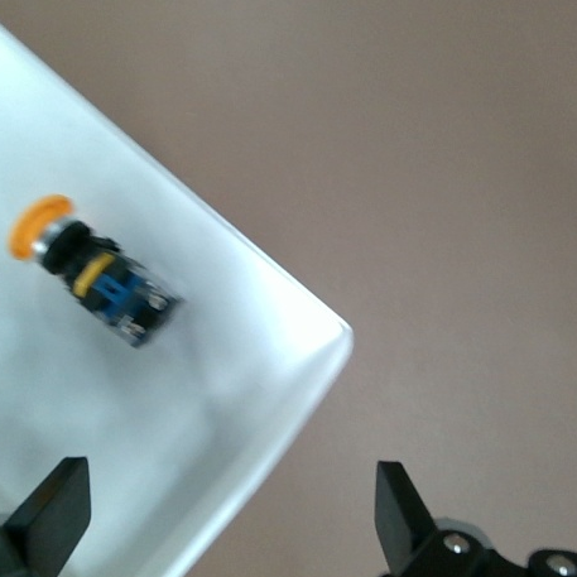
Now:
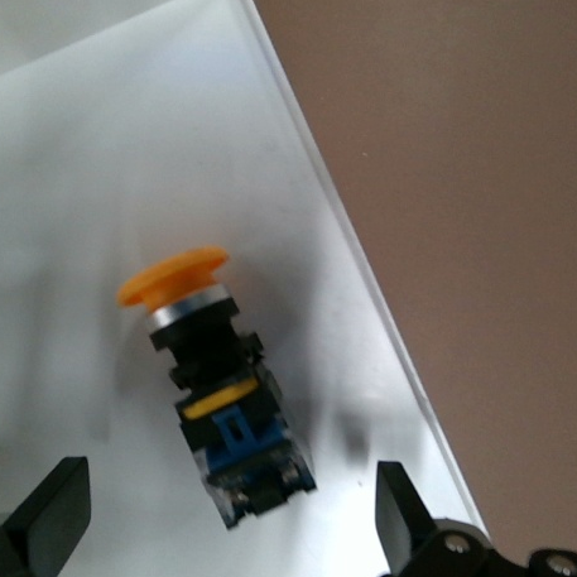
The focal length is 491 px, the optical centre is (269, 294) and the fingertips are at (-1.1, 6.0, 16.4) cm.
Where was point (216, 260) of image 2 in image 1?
[60, 203]
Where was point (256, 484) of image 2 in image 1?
[139, 314]
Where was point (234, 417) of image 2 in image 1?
[106, 282]
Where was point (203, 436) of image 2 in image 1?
[94, 300]
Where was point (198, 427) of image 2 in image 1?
[89, 297]
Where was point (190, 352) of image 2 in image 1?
[64, 260]
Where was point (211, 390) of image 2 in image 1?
[82, 271]
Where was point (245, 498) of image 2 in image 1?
[140, 327]
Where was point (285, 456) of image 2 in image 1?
[146, 290]
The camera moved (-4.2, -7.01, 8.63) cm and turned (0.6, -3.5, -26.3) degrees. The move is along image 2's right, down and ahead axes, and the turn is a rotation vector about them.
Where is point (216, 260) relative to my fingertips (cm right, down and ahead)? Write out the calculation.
In image 1: (60, 203)
Lens distortion: small
Corrected for the turn = (60, 203) rotated by (-0.6, 3.5, 26.3) degrees = (153, 135)
Parallax in y = 135 - 260 = -125 px
Pixels from centre = 135 - 294 = -159 px
Depth = (focal length · move down - pixels from centre · move ahead) / parallax = (491 · (-7.01) - (-159) · 8.63) / (-125) = (-3441.91 - (-1372.17)) / (-125) = -2069.74 / (-125) = 16.6 cm
Right of the camera = (x - centre x) · depth / focal length = (216 - 269) · 16.6 / 491 = -1.8 cm
Down from the camera = (y - centre y) · depth / focal length = (260 - 294) · 16.6 / 491 = -1.1 cm
Offset = (right, down, depth) - fingertips = (-1.8, -1.1, 16.6) - (-1.1, 6.0, 16.4) = (-0.7, -7.1, 0.2) cm
Is that point where the fingertips would close? no
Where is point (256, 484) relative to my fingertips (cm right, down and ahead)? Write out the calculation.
In image 1: (139, 314)
Lens distortion: small
Corrected for the turn = (139, 314) rotated by (-0.6, 3.5, 26.3) degrees = (173, 267)
Parallax in y = 267 - 484 = -217 px
Pixels from centre = 267 - 294 = -27 px
Depth = (focal length · move down - pixels from centre · move ahead) / parallax = (491 · (-7.01) - (-27) · 8.63) / (-217) = (-3441.91 - (-233.01)) / (-217) = -3208.9 / (-217) = 14.8 cm
Right of the camera = (x - centre x) · depth / focal length = (256 - 269) · 14.8 / 491 = -0.4 cm
Down from the camera = (y - centre y) · depth / focal length = (484 - 294) · 14.8 / 491 = 5.7 cm
Offset = (right, down, depth) - fingertips = (-0.4, 5.7, 14.8) - (-1.1, 6.0, 16.4) = (0.7, -0.3, -1.6) cm
Is that point where the fingertips would close? yes
